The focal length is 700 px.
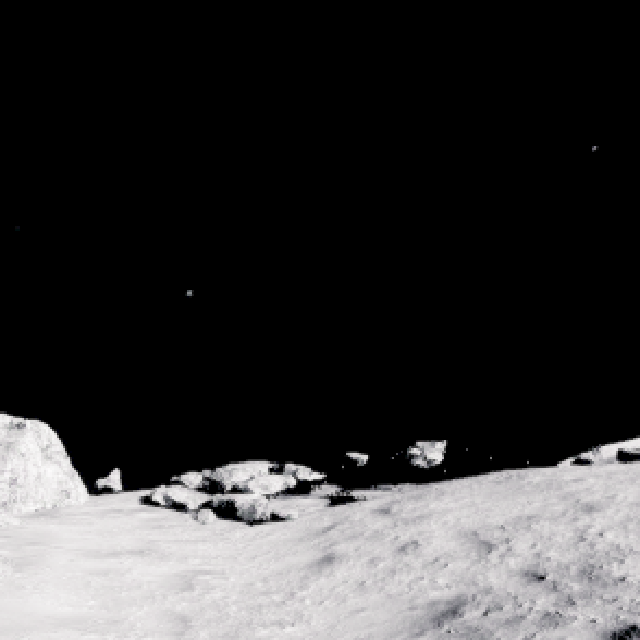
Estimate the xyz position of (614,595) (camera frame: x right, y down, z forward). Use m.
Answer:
(2.96, 2.95, 7.49)

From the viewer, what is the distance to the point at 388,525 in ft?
37.5

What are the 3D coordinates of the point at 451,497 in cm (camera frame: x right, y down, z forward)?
(227, 337, 1281)

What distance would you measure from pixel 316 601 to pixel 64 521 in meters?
6.09

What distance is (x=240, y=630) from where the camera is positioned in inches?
278

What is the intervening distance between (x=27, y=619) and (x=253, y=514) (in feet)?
23.2

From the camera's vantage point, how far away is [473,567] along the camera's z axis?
8.90 metres

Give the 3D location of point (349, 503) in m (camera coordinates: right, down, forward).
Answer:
(0.54, 4.02, 14.48)

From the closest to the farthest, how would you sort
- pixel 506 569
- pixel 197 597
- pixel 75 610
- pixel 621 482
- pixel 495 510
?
pixel 75 610
pixel 197 597
pixel 506 569
pixel 495 510
pixel 621 482

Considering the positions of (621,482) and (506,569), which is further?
(621,482)

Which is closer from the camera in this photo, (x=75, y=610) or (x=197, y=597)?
(x=75, y=610)

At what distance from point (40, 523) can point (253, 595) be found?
5.36 metres

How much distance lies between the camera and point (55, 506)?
43.6 ft

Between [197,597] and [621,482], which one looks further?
[621,482]

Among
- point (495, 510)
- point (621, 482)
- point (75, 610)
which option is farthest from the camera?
point (621, 482)

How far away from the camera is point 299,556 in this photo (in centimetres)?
1032

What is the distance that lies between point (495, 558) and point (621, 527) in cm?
194

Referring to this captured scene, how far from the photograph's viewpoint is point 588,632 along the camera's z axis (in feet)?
20.7

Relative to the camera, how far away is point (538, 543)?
9.62 metres

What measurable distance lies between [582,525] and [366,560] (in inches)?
120

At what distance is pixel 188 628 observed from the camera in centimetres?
689

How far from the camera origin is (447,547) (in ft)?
32.2

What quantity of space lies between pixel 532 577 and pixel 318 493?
8.64 m
